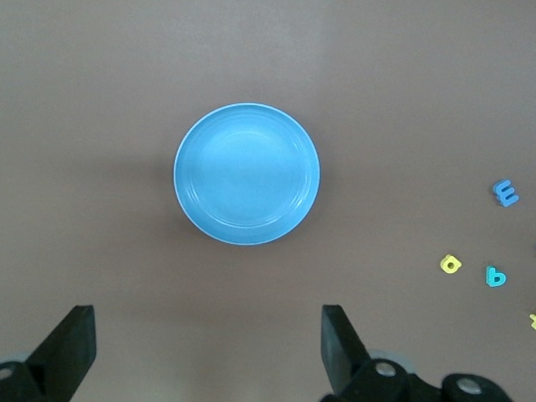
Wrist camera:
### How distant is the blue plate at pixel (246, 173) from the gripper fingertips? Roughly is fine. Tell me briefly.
My estimate: 38 centimeters.

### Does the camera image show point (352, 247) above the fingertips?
Yes.

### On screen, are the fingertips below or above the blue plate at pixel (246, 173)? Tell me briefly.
In the picture, the fingertips are below the blue plate at pixel (246, 173).

